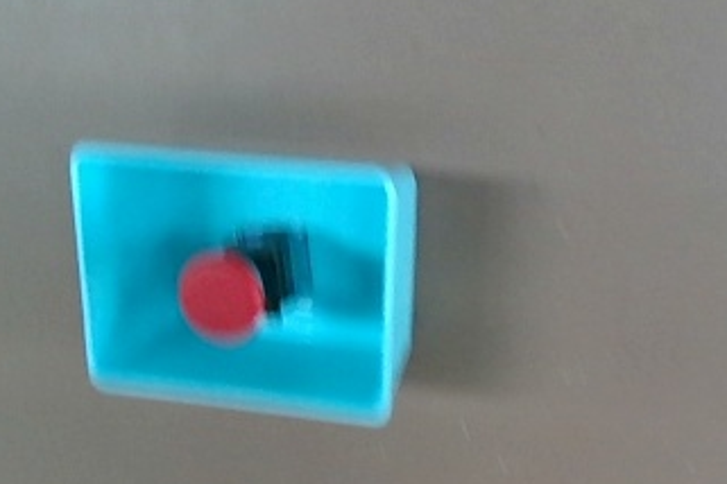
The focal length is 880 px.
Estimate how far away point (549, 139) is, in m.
0.401
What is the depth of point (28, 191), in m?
0.457
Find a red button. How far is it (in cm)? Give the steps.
Pixel: (220, 288)
Edges: (221, 252), (221, 342)
Size in the image = 342 - 252 = 90 px
Real size: about 3.9 cm
Distance = focal length * real size / size in the image = 880 * 3.9 / 90 = 38.1 cm
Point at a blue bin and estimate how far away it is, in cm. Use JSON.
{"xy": [155, 206], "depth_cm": 42.0}
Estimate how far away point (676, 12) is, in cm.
37.5
